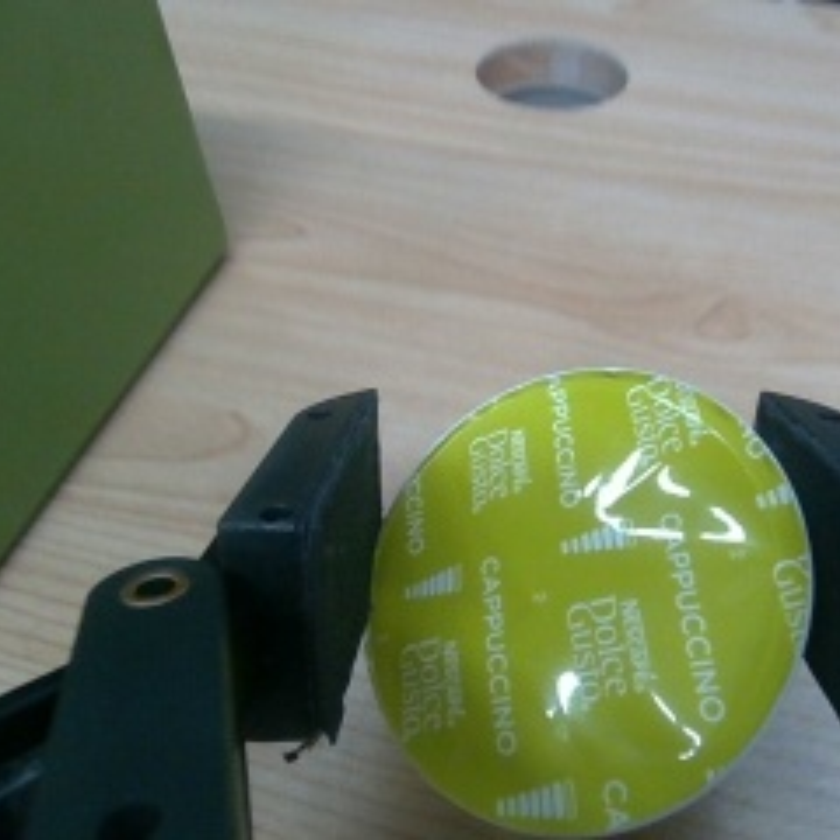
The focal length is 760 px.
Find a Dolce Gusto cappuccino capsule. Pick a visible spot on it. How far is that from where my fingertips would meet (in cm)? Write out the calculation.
Where the fingertips would meet: pixel (549, 463), depth ≈ 11.2 cm
Dolce Gusto cappuccino capsule: pixel (589, 586), depth ≈ 7.5 cm
Ahead = object depth - fingertip depth = 7.5 - 11.2 = -3.7 cm
Right of the fingertips ≈ 0.1 cm
Down from the fingertips ≈ 1.0 cm
Straight-line distance = √(ahead² + right² + down²) = √((-3.7)² + 0.1² + 1.0²) = 3.8 cm
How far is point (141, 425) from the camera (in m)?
0.152
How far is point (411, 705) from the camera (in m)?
0.077
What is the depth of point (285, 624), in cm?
6.9
